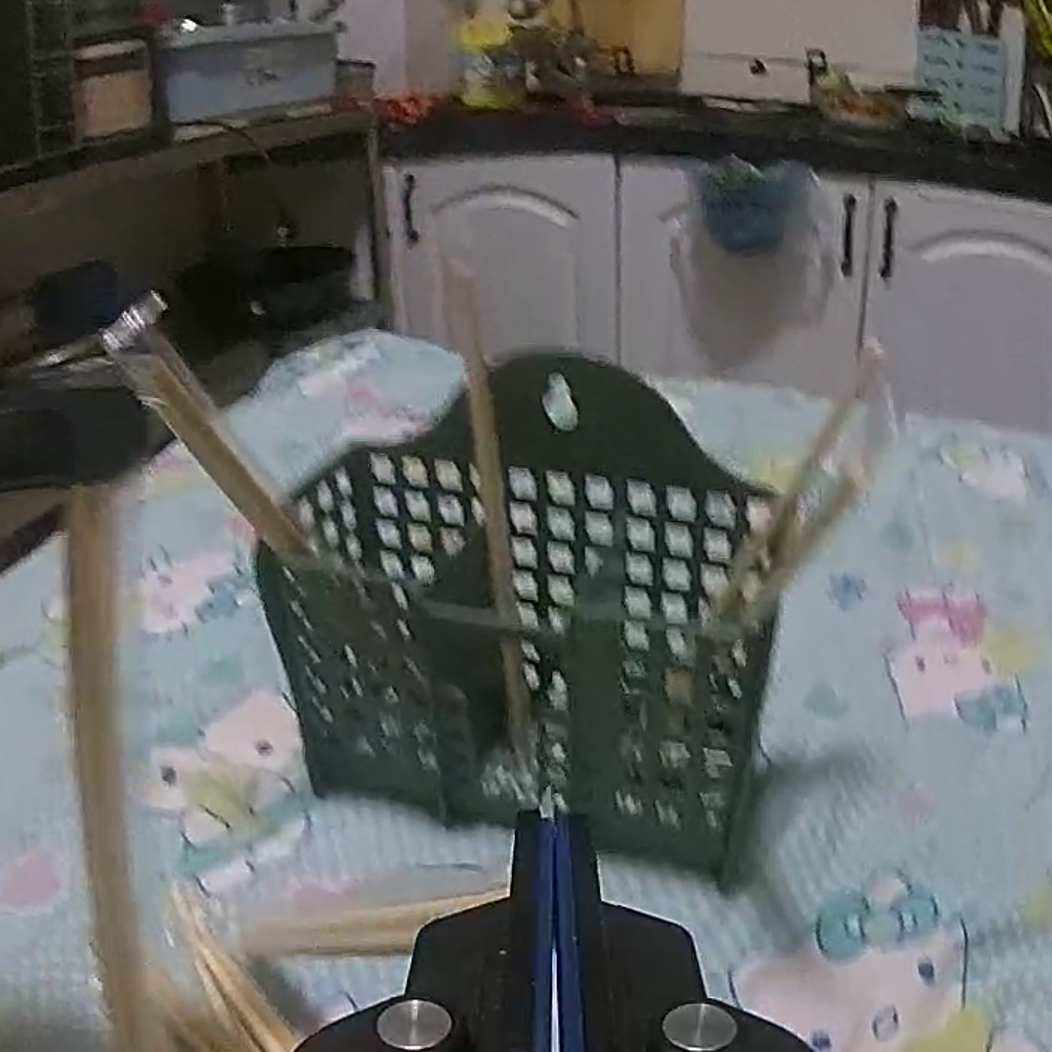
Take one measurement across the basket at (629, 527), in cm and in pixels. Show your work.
True span ≈ 17.7 cm
Edges: (474, 822), (573, 355)
Span in the image = √((573 − 474)² + (822 − 355)²) = 477 px
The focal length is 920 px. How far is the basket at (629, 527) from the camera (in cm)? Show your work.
Depth = focal length × true span / span in the image = 920 × 17.7 / 477 = 34.1 cm
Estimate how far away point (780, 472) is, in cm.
59.4
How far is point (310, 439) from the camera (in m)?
0.668
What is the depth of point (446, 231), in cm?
152.0
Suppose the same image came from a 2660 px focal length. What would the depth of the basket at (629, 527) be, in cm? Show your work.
Depth = focal length × true span / span in the image = 2660 × 17.7 / 477 = 98.7 cm
